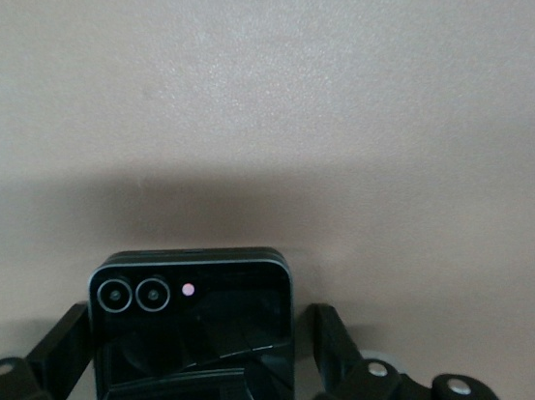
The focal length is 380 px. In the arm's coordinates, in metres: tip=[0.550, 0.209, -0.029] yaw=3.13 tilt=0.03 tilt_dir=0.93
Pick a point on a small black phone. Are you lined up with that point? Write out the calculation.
Small black phone: at (192, 325)
Where the gripper would land: (204, 313)
Offset right in the picture ≈ -0.001 m
Offset up in the picture ≈ 0.013 m, ignoring height (the point only appears below the landing spot because of the viewpoint)
Picture right, in the arm's axes = (cos(yaw), sin(yaw)) = (cos(3.13), sin(3.13)) = (-1.000, 0.012)
Picture up, in the arm's axes = (-sin(yaw), cos(yaw)) = (-0.012, -1.000)
Move = offset right * picture right + offset up * picture up = -0.001 * (-1.000, 0.012) + 0.013 * (-0.012, -1.000) = (0.001, -0.013) m
Target = tip + move = (0.550, 0.209) + (0.001, -0.013) = (0.551, 0.196) m
Distance to move = sqrt(0.001^2 + (-0.013)^2) = 0.013 m
Lined up (within 0.02 m)? 0.013 < 0.02, so yes
